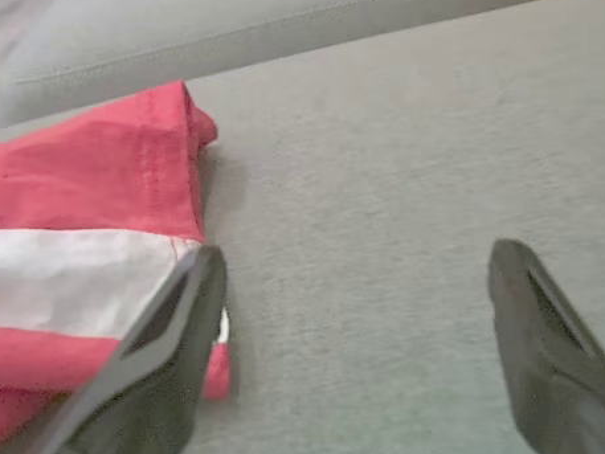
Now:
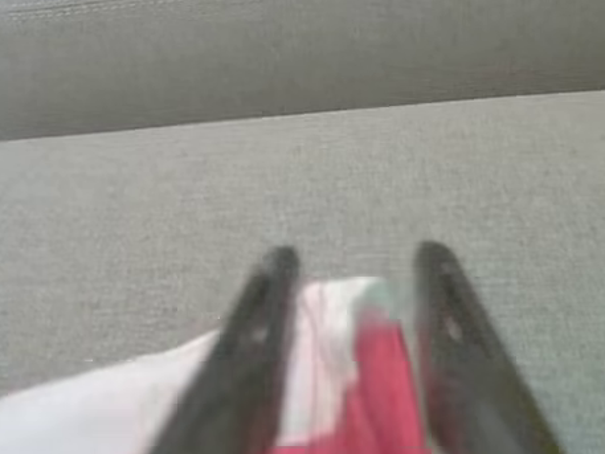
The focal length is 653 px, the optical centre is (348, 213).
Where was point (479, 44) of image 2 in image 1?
hidden
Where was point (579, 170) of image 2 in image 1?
[434, 24]
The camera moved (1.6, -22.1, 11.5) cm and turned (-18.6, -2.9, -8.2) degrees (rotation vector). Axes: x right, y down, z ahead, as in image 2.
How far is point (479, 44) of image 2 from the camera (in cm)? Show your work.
Same point in image 1: hidden, so can't triangulate
Depth by eye ~ 42.3 cm
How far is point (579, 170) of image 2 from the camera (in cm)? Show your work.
Same point in image 1: (434, 24)
Lens distortion: small
Corrected for the turn = (434, 24) rotated by (18.6, 2.9, 8.2) degrees = (533, -222)
Shift in y = -222 - 170 = -392 px
Pixels from centre = -222 - 213 = -435 px
Depth = (focal length * move down - pixels from centre * move ahead) / shift = (653 * (-22.1) - (-435) * 11.5) / (-392) = (-14431.3 - (-5002.5)) / (-392) = -9428.8 / (-392) = 24.1 cm
